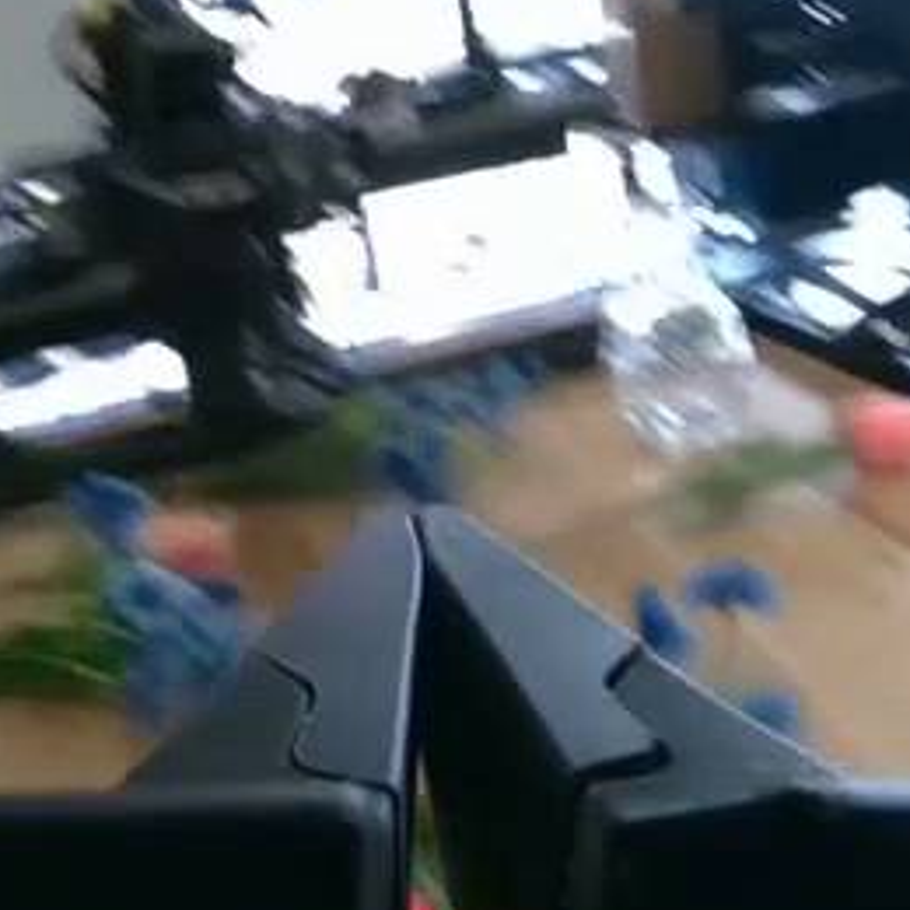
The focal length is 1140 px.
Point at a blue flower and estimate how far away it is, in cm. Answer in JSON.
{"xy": [726, 586], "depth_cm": 42.0}
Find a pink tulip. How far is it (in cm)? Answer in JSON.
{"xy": [890, 428], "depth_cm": 54.6}
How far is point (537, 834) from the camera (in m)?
0.065
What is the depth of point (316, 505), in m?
0.657
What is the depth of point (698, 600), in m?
0.464
